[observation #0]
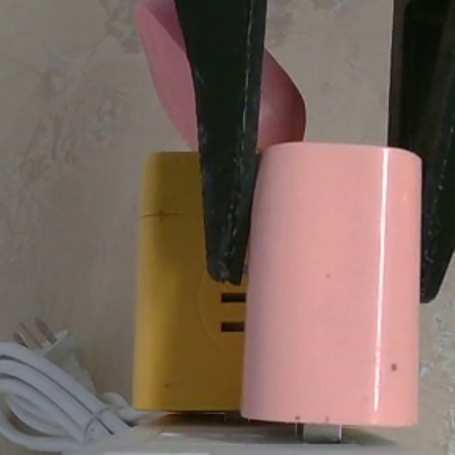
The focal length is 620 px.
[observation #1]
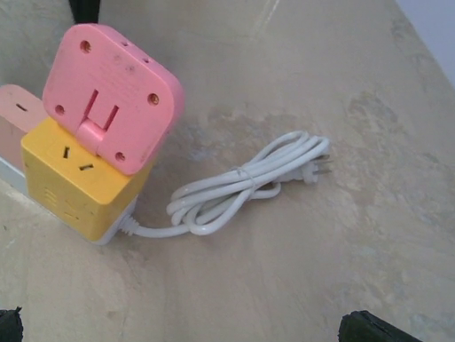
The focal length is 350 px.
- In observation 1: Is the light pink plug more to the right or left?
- Left.
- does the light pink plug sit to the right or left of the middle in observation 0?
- Right.
